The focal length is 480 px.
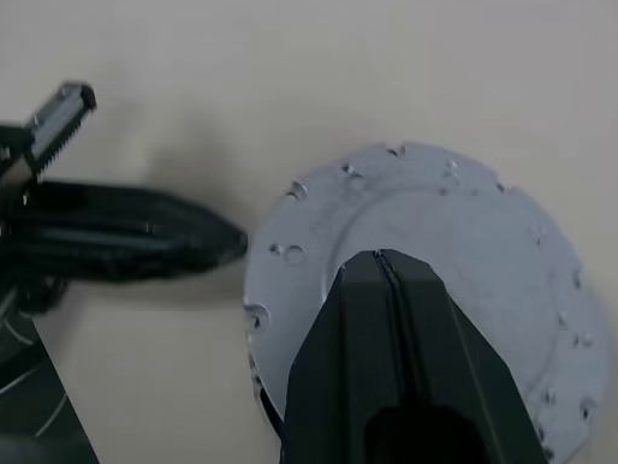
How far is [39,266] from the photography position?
0.155 metres

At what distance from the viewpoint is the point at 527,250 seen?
0.358ft

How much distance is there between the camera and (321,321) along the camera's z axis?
0.075 metres

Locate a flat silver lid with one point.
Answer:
(425,253)

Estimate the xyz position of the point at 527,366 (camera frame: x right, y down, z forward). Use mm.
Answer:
(46, 28, 99)

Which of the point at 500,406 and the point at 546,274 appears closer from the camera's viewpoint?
the point at 500,406

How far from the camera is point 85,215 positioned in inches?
6.10

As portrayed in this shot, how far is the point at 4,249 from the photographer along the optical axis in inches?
5.88

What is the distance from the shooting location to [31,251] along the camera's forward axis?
15.1 cm

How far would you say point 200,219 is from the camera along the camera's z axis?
15.9 centimetres

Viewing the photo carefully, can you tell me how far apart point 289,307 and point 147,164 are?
15.7cm

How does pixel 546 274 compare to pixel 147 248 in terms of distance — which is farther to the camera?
pixel 147 248

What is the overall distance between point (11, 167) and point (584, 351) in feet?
0.545

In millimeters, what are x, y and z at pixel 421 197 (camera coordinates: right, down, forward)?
(28, -8, 115)

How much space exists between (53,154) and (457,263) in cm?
14.2

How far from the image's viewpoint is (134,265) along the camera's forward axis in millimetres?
156

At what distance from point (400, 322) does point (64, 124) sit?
0.508 ft

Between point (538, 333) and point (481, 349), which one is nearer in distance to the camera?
point (481, 349)
